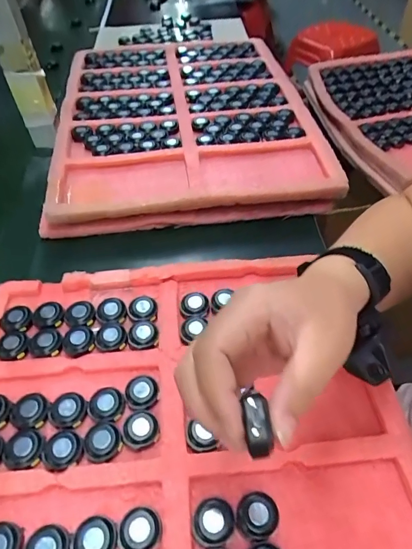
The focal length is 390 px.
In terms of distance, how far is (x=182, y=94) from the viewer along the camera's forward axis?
676 millimetres

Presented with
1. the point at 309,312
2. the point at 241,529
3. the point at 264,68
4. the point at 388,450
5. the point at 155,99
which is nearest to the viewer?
the point at 309,312

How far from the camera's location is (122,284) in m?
0.423

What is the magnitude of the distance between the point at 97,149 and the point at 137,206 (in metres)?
0.137

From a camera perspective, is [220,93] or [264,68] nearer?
[220,93]

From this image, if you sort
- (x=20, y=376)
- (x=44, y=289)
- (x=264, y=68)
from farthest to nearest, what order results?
(x=264, y=68)
(x=44, y=289)
(x=20, y=376)

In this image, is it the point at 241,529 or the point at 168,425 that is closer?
the point at 241,529

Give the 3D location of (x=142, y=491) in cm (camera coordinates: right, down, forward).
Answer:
(-4.8, 16.5, 29.7)

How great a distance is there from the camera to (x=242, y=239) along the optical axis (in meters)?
0.524

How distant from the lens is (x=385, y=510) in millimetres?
287

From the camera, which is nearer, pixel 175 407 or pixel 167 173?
pixel 175 407

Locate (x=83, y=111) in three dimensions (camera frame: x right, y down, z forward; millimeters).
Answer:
(-199, -264, 635)

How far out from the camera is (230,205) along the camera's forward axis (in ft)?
1.627

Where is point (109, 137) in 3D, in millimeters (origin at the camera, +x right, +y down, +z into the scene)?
(-142, -202, 577)

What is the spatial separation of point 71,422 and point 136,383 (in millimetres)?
60

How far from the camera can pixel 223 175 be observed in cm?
52.0

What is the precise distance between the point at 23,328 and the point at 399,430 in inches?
13.95

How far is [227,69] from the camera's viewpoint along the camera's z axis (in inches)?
28.58

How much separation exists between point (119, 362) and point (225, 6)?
150.1 cm

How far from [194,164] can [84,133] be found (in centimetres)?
18.5

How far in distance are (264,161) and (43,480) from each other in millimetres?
452

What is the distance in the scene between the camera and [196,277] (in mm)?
428

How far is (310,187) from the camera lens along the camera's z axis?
0.498 m
